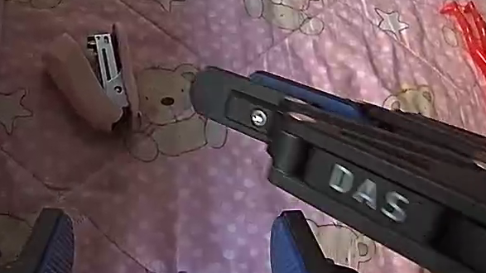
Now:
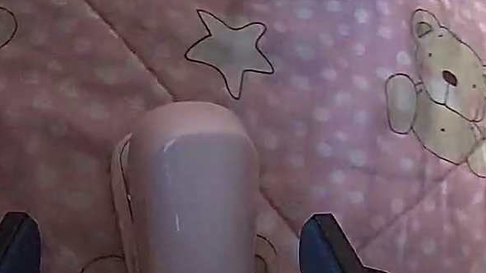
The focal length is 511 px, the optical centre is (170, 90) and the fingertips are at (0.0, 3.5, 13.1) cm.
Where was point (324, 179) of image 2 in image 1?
[217, 40]
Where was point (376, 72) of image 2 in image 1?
out of view
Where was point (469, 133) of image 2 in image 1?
[299, 16]
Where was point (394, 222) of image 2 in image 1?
[259, 56]
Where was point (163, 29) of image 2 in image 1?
out of view
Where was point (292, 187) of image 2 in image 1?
[201, 44]
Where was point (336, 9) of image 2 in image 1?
out of view
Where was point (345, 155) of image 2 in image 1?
[226, 29]
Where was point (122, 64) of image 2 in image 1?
[114, 4]
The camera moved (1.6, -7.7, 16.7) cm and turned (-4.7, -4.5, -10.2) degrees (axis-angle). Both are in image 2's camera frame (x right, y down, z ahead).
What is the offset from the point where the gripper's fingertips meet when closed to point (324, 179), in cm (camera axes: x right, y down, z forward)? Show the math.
In image 1: (217, 40)
Lens distortion: small
With the camera's turn undone = (217, 40) rotated by (4.7, 4.5, 10.2) degrees = (271, 10)
Shift in y = 10 - 179 = -169 px
Pixels from centre = 10 - 90 = -80 px
Depth = (focal length * move down - pixels from centre * move ahead) / shift = (511 * (-7.7) - (-80) * 16.7) / (-169) = (-3934.7 - (-1336)) / (-169) = -2598.7 / (-169) = 15.4 cm
Right of the camera: about 4.8 cm
Down from the camera: about 2.8 cm
Offset = (right, down, depth) - fingertips = (4.8, 2.8, 15.4) - (0.0, 3.5, 13.1) = (4.8, -0.7, 2.3) cm
Between the fingers? no
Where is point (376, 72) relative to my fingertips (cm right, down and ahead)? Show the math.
In image 1: out of view, so can't triangulate
Depth: about 16.5 cm
Right of the camera: about 7.0 cm
Down from the camera: about -0.6 cm
Offset = (right, down, depth) - fingertips = (7.0, -0.6, 16.5) - (0.0, 3.5, 13.1) = (7.0, -4.1, 3.4) cm
Between the fingers? no
